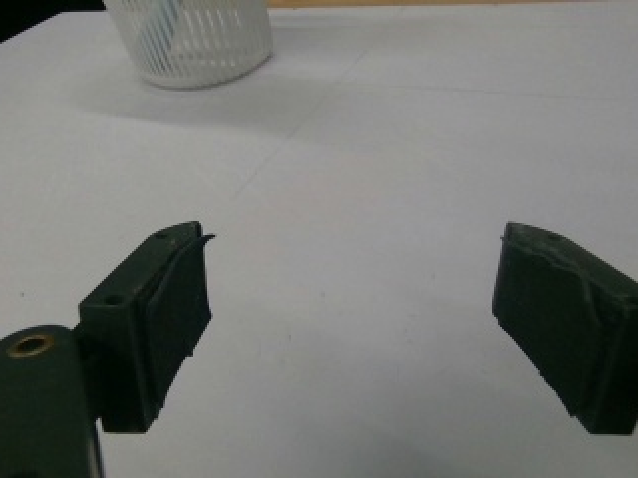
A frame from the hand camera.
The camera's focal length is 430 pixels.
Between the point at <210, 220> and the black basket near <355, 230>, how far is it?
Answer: Not in frame
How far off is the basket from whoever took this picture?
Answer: 31.0 centimeters
